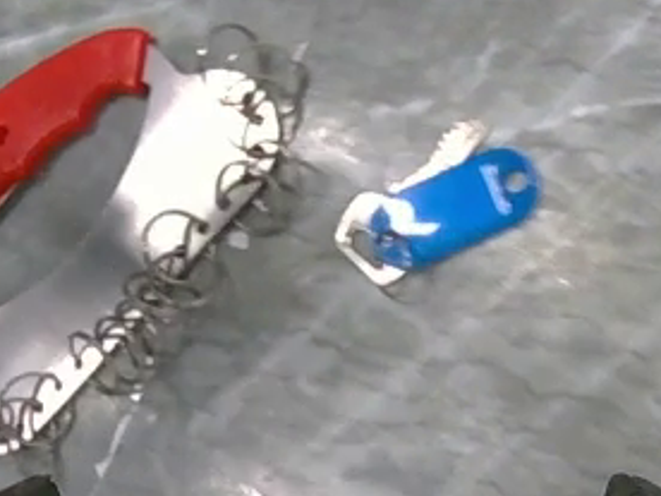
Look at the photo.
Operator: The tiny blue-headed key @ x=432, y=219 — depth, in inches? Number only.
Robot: 10.2
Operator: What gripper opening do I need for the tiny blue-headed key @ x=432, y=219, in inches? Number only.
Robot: 0.9
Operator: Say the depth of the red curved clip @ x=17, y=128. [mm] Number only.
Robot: 304
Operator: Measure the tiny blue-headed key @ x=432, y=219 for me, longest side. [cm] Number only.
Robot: 5.7
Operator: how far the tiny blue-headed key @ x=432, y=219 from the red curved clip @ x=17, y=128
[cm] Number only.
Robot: 14.3
